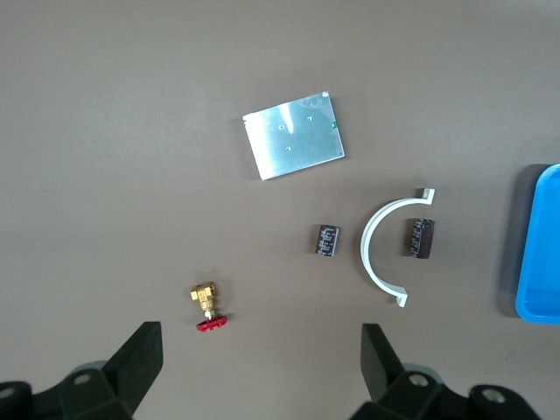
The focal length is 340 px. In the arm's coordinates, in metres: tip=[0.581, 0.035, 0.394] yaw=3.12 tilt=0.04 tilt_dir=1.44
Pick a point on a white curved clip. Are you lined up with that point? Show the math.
White curved clip: pixel (366, 246)
Going straight down, the gripper lands at: (277, 220)
Offset right in the image ≈ 0.142 m
Offset up in the image ≈ -0.041 m
Image right, in the arm's axes = (cos(yaw), sin(yaw)) = (cos(3.12), sin(3.12)) = (-1.000, 0.022)
Image up, in the arm's axes = (-sin(yaw), cos(yaw)) = (-0.022, -1.000)
Move = offset right × image right + offset up × image up = 0.142 × (-1.000, 0.022) + (-0.041) × (-0.022, -1.000) = (-0.141, 0.044) m
Goal = tip + move = (0.581, 0.035) + (-0.141, 0.044) = (0.440, 0.079) m
Length of the move = √((-0.141)² + 0.044²) = 0.148 m
Lined up (within 0.02 m)? 0.148 ≥ 0.02, so no
